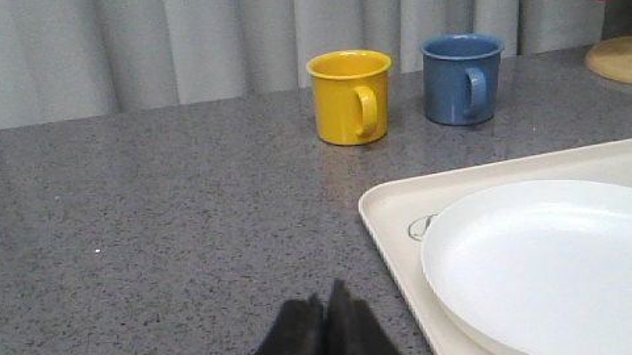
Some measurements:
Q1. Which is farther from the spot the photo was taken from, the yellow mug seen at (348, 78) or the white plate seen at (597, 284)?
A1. The yellow mug.

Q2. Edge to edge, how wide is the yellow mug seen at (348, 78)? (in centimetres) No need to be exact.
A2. Approximately 7 centimetres.

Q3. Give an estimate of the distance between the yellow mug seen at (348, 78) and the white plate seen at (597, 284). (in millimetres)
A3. Approximately 273 millimetres.

